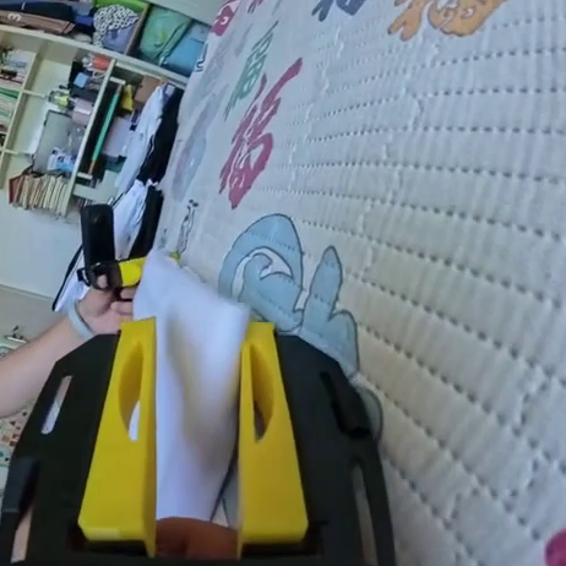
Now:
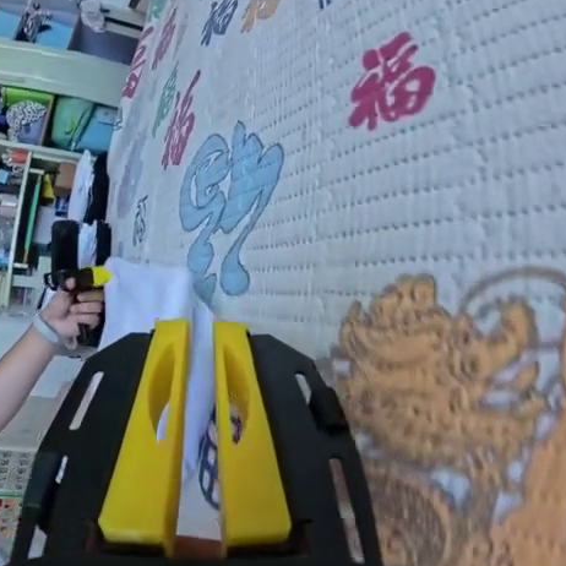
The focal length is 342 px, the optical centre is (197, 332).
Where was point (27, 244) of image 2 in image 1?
[95, 155]
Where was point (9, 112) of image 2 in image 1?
[97, 14]
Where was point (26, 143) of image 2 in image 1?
[110, 50]
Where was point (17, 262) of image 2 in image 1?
[82, 172]
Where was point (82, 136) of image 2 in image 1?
[172, 52]
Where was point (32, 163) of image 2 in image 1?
[114, 71]
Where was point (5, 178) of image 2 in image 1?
[83, 82]
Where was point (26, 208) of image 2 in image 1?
[99, 119]
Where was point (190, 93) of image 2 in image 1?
[278, 91]
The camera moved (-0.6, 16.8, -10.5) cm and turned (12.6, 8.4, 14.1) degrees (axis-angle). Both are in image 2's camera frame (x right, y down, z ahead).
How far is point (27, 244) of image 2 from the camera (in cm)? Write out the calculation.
Same point in image 1: (95, 155)
Lens distortion: too large to triangulate
Depth ≈ 284.0 cm
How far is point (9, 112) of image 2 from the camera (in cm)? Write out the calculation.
Same point in image 1: (97, 14)
Lens distortion: too large to triangulate
Depth ≈ 242.8 cm
